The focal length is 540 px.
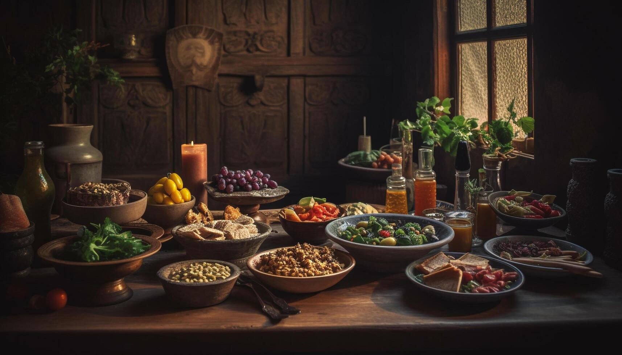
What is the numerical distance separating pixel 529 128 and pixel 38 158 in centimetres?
232

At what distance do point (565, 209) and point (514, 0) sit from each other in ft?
4.57

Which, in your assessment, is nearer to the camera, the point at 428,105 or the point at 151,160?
the point at 428,105

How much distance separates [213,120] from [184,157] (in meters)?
2.70

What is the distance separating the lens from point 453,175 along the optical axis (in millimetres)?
4129

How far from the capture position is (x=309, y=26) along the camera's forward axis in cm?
522

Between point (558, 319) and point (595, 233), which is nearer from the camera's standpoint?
point (558, 319)

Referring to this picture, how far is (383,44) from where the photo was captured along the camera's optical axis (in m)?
5.24

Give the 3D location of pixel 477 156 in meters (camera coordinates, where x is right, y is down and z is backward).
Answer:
(1.13, -0.14, -3.69)

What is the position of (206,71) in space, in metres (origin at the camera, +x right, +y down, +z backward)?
(-0.98, -0.99, -5.12)

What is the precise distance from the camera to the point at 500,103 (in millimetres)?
3514

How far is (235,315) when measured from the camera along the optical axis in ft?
5.49

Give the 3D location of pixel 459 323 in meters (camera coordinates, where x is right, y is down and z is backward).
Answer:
(0.44, 0.43, -1.61)

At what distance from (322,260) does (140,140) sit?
12.2 feet

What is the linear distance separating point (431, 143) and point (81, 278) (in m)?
1.89

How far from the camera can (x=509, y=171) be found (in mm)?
3258

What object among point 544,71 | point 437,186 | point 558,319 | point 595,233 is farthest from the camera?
point 437,186

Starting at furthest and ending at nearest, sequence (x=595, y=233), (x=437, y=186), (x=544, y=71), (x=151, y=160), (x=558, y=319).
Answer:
(x=151, y=160)
(x=437, y=186)
(x=544, y=71)
(x=595, y=233)
(x=558, y=319)

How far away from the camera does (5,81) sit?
3242mm

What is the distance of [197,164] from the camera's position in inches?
103

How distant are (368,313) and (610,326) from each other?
726 millimetres

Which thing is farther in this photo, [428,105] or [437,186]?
[437,186]

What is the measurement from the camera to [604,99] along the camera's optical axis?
2373mm
